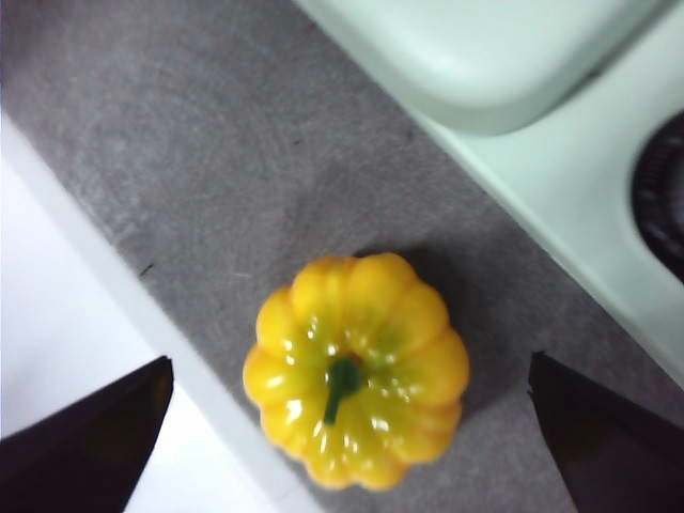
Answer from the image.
Input: is point column 146, row 423 nearer to camera compared to point column 543, row 269
Return a boolean.
Output: True
Input: Which object, point column 401, row 430 or point column 596, row 472, has more distance to the camera?
Output: Point column 401, row 430
Input: Depth reading at point column 36, row 361, in inches? A rough figure will do.
Output: 10 in
Input: Could you estimate how far point column 548, row 470 is from the camera, in inches? A rough figure will do.
Output: 8 in
Input: Camera-to-point column 89, row 120 range, in inches? A rough figure will do.
Output: 10 in
